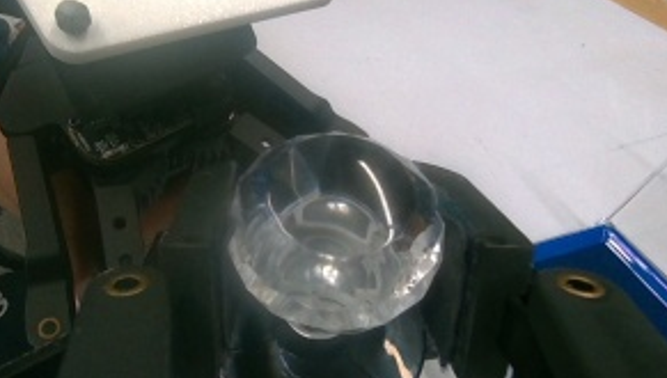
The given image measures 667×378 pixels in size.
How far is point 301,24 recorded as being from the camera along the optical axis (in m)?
0.426

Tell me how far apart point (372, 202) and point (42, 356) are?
0.055 m

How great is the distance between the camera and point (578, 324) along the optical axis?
6.4 cm

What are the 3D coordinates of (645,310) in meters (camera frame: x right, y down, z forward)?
(0.133, 0.052, 0.227)

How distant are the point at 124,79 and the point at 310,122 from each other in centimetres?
5.6

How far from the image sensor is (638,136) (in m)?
0.338

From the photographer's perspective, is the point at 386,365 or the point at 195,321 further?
the point at 386,365

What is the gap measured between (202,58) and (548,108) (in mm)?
293

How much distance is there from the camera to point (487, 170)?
305 millimetres

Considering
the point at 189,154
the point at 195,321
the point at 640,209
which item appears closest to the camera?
the point at 195,321

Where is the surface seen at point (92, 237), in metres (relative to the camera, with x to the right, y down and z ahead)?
(-0.064, 0.013, 0.126)

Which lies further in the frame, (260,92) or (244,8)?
(260,92)

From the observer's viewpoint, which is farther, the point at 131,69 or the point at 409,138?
the point at 409,138

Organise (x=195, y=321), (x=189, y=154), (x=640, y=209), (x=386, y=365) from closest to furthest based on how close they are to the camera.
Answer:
(x=195, y=321) → (x=386, y=365) → (x=189, y=154) → (x=640, y=209)

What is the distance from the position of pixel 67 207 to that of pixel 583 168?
288mm

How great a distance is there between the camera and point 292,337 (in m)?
0.090

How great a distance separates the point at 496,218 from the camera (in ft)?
0.278

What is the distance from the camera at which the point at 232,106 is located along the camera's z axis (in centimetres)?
14.3

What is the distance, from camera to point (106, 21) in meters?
0.079

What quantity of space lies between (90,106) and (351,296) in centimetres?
8.2

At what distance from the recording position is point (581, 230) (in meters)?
0.255

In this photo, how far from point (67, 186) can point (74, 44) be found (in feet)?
0.208

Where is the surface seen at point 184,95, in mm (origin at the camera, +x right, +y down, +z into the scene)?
(-39, -25, 127)
